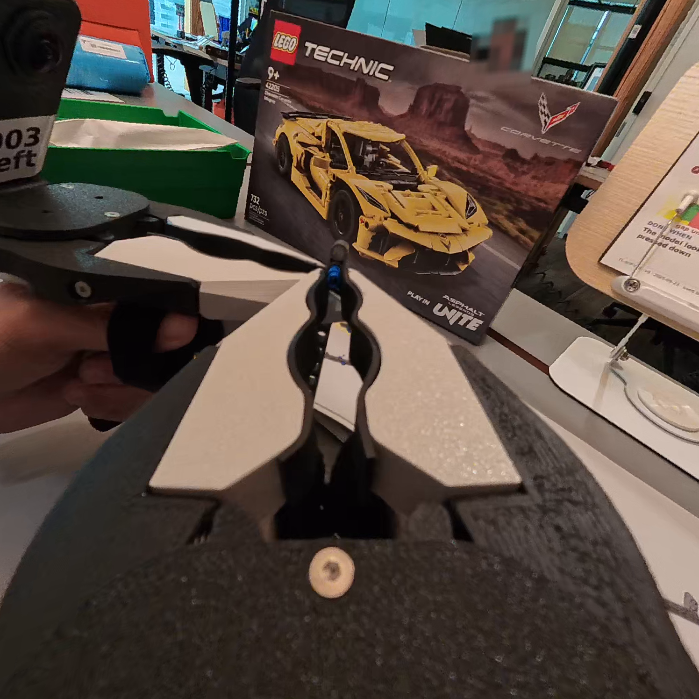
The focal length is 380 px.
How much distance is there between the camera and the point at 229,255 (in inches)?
6.73

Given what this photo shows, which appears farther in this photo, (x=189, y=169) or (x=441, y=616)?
(x=189, y=169)

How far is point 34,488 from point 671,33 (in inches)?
110.35

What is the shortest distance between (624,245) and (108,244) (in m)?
0.411

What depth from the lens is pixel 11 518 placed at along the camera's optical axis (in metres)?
0.207

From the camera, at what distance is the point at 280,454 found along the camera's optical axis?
0.071 meters

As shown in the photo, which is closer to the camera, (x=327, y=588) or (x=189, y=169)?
(x=327, y=588)

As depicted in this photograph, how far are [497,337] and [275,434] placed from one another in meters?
0.452

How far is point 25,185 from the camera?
15.8 cm

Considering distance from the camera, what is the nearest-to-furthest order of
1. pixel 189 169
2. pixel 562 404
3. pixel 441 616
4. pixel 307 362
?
1. pixel 441 616
2. pixel 307 362
3. pixel 562 404
4. pixel 189 169

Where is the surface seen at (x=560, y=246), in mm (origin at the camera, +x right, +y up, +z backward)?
(1744, 877, -3088)

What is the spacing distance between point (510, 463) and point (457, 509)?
0.047 ft

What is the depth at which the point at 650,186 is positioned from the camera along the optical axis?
340mm

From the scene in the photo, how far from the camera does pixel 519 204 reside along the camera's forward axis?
36.0 cm

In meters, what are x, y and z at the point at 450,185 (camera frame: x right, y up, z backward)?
(0.106, 0.175, -0.383)

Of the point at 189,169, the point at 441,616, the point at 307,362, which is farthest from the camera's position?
the point at 189,169

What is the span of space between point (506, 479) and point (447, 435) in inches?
0.48

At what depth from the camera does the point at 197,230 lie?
0.546ft

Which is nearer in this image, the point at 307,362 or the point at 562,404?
the point at 307,362

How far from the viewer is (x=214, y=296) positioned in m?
0.136

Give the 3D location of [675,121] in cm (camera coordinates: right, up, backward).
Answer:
(29.4, 20.8, -32.8)

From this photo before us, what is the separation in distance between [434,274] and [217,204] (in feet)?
1.054

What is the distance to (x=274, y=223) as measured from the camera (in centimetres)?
52.6
